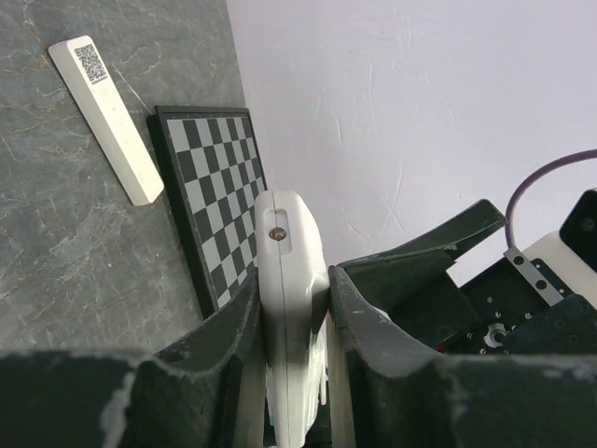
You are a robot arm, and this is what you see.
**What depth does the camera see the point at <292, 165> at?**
It's 81.5 cm away.

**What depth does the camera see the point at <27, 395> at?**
It's 3.3 cm away.

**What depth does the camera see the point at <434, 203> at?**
It's 76.6 cm away.

